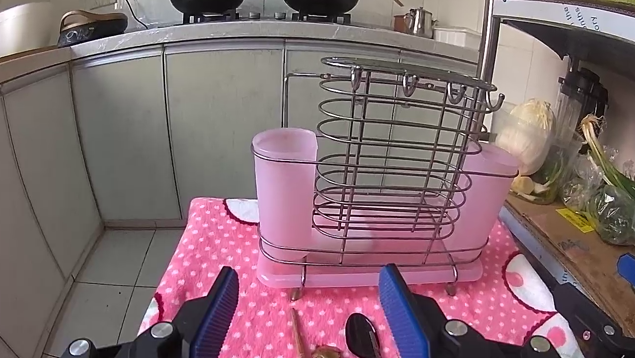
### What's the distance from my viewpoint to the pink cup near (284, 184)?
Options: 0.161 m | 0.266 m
0.266 m

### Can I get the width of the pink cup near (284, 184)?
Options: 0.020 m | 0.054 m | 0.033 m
0.054 m

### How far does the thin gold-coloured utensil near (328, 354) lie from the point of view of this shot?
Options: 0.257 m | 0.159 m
0.257 m

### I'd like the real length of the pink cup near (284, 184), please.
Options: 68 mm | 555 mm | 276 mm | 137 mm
137 mm

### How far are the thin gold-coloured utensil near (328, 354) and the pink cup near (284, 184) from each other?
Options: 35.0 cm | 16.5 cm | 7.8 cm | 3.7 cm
16.5 cm

